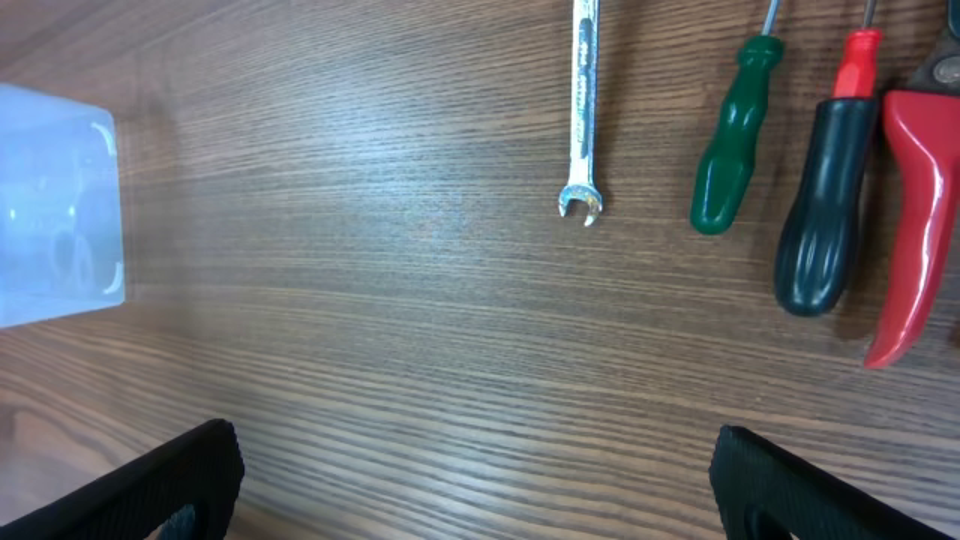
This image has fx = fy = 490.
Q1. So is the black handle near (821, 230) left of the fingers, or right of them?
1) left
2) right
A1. 2

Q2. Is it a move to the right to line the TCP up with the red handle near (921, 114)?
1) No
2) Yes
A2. 2

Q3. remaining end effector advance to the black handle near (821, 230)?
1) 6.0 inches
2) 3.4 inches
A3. 2

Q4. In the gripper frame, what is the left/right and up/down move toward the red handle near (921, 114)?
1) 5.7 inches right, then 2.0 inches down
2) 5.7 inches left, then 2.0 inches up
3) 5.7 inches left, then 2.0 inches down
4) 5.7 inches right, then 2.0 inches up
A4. 4

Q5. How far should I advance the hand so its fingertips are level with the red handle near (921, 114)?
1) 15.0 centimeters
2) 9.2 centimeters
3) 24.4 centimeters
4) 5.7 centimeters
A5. 2

